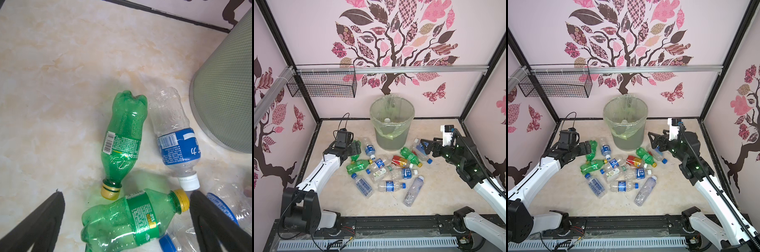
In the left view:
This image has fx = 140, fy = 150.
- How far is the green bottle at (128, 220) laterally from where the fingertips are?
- Right 0.5 cm
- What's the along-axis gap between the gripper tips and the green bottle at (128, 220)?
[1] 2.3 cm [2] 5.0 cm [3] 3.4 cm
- [2]
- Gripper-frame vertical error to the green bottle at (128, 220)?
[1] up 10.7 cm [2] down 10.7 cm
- [2]
